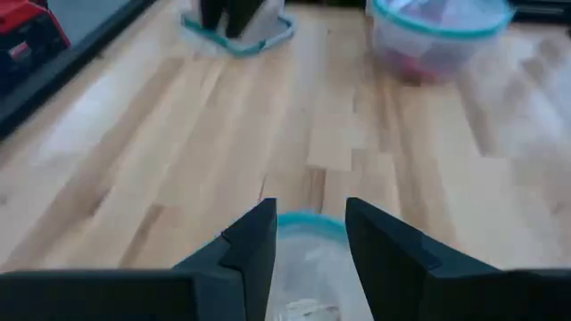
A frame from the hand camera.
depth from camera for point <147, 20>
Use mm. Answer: 484 millimeters
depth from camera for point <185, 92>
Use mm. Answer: 362 millimeters
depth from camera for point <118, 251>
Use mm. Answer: 231 millimeters
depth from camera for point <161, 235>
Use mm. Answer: 241 millimeters
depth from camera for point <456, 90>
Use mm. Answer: 381 millimeters
